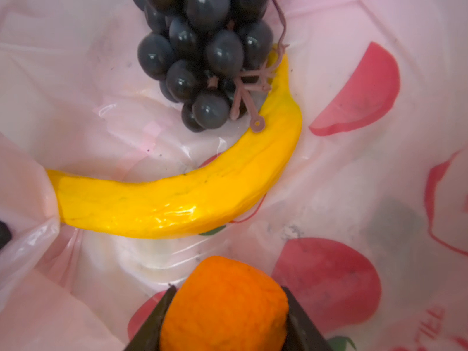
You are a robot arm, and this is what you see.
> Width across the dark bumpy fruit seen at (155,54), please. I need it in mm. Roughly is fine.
That'd be about 18 millimeters.
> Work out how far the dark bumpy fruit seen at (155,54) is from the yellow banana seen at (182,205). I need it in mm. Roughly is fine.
About 69 millimeters, straight-line.
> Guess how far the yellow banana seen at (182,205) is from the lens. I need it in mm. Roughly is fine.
Maybe 90 millimeters.
